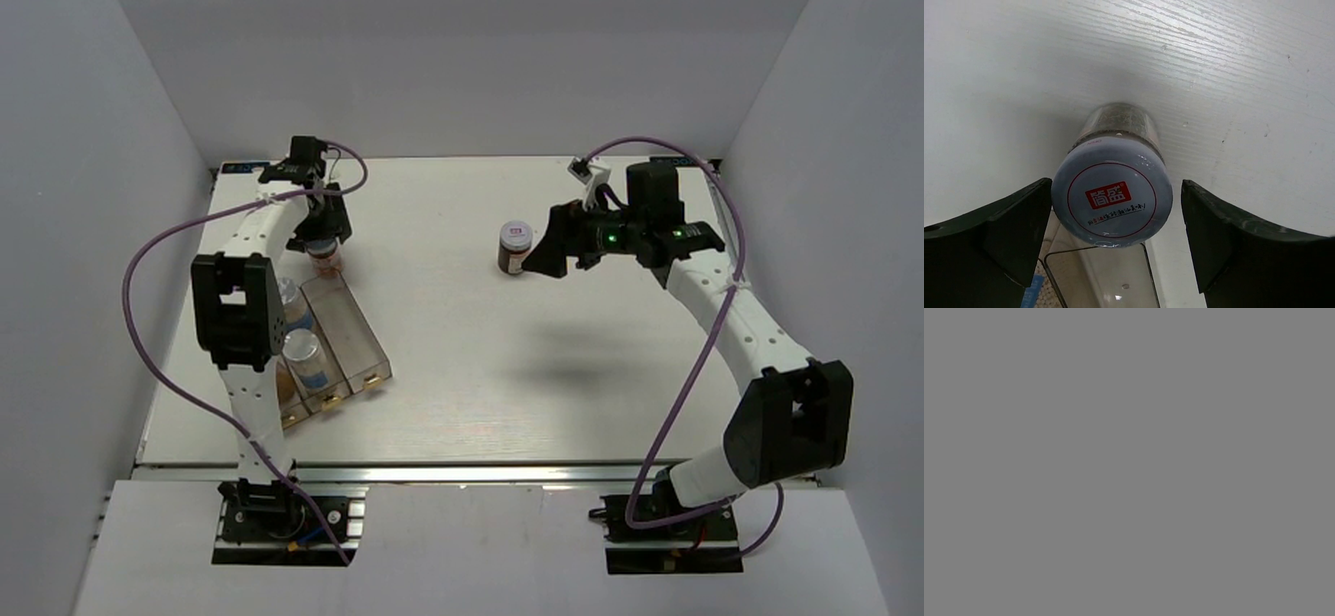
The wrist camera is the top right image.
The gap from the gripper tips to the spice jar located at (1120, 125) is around 3.7 cm.
